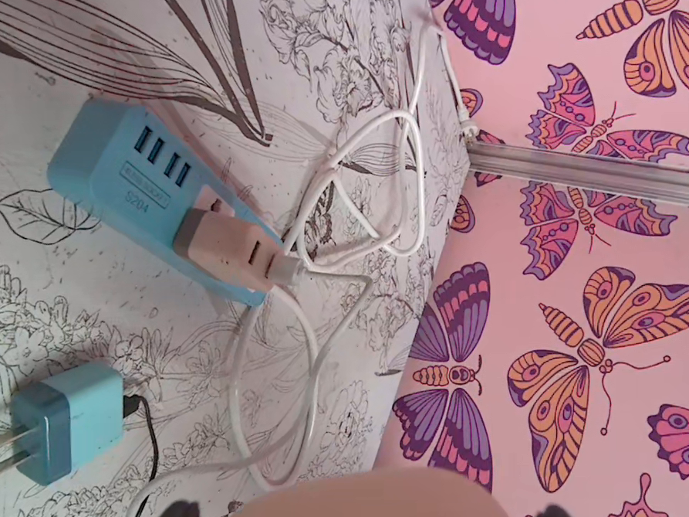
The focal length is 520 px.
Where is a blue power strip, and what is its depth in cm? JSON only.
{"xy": [122, 167], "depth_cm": 24.7}
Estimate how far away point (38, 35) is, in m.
0.232
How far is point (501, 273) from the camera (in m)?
0.799
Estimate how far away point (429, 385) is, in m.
0.768
